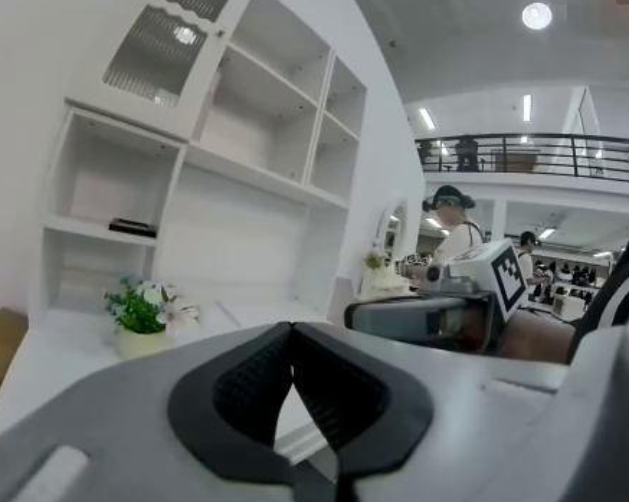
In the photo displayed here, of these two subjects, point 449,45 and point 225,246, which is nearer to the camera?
point 225,246

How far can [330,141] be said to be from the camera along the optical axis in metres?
0.97

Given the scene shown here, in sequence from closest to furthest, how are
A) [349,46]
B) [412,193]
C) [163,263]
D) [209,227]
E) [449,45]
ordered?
[163,263], [209,227], [349,46], [412,193], [449,45]

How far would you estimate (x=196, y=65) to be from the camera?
0.37 m

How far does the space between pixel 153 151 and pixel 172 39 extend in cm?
31.0

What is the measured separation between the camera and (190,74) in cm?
36.7

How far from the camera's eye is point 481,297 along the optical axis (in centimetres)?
17.6

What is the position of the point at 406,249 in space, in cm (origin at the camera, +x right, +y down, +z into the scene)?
(96.2, 0.0, 222.6)

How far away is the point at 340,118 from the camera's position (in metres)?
0.97

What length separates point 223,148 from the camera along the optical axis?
71.7cm

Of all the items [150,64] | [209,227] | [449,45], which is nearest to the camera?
[150,64]

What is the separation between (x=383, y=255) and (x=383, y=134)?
96.2 cm

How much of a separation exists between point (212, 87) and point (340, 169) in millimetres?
651

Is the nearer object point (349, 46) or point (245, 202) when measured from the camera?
point (245, 202)

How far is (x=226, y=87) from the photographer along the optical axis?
2.044 feet

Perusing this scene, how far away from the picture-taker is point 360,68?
1234 millimetres

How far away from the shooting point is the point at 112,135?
0.36 m

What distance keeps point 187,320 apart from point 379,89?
6.374ft

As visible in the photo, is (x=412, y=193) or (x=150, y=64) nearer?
(x=150, y=64)

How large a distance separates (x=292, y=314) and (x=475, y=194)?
13.879ft

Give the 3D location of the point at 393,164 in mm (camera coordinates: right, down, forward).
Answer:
(707, -738, 1772)

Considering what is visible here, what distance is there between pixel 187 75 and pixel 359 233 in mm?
1353

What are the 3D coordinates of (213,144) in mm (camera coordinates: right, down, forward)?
(-368, -388, 685)
